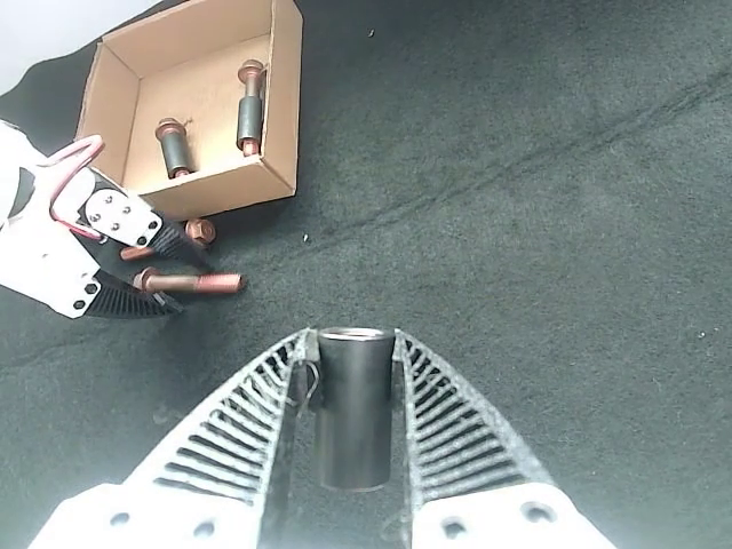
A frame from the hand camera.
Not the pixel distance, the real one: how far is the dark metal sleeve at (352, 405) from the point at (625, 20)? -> 10.8 inches.
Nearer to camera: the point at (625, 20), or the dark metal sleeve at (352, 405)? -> The dark metal sleeve at (352, 405).
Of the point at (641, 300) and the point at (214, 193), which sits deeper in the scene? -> The point at (214, 193).
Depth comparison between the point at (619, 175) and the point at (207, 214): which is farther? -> The point at (207, 214).
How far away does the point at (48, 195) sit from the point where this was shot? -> 9.6 inches.
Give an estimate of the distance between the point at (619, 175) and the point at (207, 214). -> 9.7 inches.
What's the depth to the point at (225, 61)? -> 15.9 inches.
